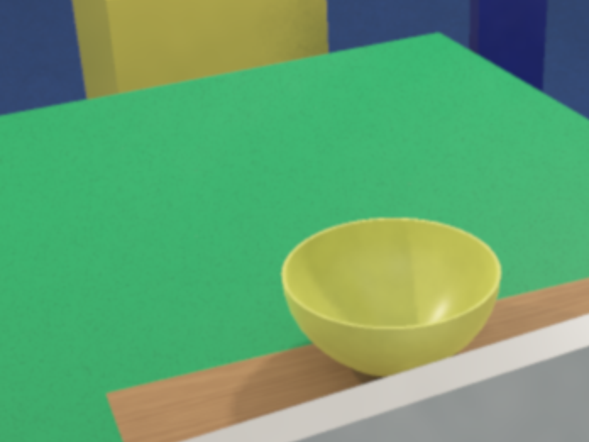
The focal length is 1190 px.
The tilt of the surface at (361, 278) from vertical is 36°.
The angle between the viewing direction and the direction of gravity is 62°.
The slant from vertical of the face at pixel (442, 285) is 37°.
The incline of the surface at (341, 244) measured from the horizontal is 78°.
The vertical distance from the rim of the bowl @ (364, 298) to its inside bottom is 9.3 cm.
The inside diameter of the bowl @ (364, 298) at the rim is 20.1 cm.
